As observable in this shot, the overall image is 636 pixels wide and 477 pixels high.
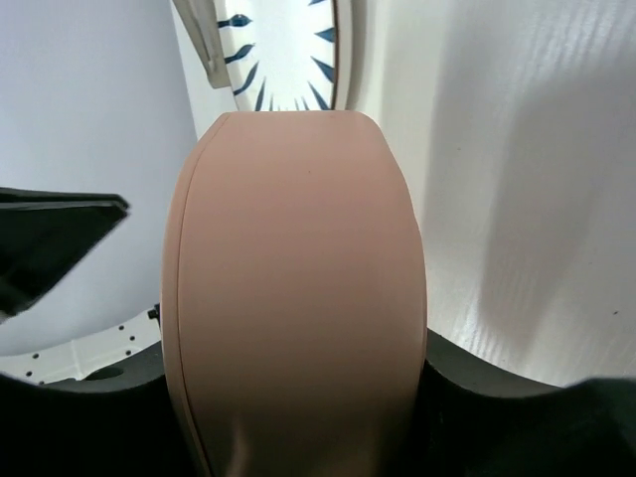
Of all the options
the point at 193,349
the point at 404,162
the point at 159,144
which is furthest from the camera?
the point at 159,144

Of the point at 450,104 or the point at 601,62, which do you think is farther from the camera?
the point at 450,104

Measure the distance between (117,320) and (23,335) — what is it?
17.6 centimetres

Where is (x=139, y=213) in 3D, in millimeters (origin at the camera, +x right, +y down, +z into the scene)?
(-360, -58, 782)

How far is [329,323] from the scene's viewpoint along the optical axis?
0.074 meters

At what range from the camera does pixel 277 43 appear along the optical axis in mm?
269

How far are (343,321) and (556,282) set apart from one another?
0.333ft

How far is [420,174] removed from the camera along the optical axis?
18.6 cm

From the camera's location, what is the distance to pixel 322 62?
0.729 ft

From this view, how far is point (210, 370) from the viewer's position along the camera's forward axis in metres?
0.072

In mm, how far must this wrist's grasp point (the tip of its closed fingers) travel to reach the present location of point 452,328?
91

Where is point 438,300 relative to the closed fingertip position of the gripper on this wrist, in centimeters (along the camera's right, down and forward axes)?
(6.7, 1.0, 5.3)

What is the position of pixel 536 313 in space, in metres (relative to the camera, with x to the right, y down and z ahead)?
(0.084, 0.028, 0.149)

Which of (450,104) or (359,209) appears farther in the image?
(450,104)

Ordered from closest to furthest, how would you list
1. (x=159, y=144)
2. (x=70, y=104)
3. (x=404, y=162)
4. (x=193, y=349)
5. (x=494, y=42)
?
(x=193, y=349) → (x=494, y=42) → (x=404, y=162) → (x=70, y=104) → (x=159, y=144)

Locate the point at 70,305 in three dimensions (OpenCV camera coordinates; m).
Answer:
(-0.526, 0.135, 0.818)

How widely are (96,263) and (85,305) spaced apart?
0.369 ft

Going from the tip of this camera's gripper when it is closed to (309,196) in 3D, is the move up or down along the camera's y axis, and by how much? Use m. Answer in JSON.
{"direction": "up", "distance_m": 0.029}

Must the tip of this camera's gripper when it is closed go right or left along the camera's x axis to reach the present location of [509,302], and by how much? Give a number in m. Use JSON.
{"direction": "right", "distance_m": 0.083}

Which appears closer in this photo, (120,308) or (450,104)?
(450,104)

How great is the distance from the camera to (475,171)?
0.155 meters

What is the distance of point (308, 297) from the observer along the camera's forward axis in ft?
0.242

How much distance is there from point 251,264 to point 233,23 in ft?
1.057

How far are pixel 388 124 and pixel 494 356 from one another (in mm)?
122

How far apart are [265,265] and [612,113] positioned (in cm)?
10.4

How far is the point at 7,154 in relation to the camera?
0.626m

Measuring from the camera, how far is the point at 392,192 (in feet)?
0.270
